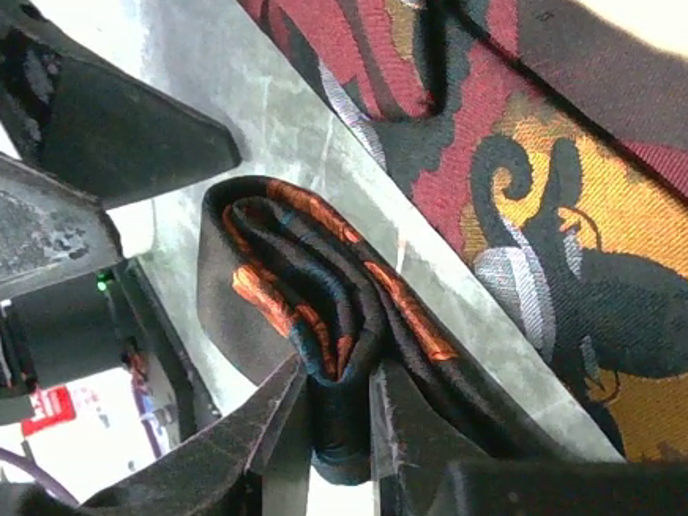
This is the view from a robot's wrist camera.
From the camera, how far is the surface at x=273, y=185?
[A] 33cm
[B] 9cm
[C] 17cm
C

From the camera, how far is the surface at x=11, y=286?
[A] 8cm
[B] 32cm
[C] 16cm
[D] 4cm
C

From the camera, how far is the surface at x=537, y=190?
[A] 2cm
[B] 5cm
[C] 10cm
C

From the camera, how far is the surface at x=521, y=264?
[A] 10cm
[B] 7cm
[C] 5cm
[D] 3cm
A

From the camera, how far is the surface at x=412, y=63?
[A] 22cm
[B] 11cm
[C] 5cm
B

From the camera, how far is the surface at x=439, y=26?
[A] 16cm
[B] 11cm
B

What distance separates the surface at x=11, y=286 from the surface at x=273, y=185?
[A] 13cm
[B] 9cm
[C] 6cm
C

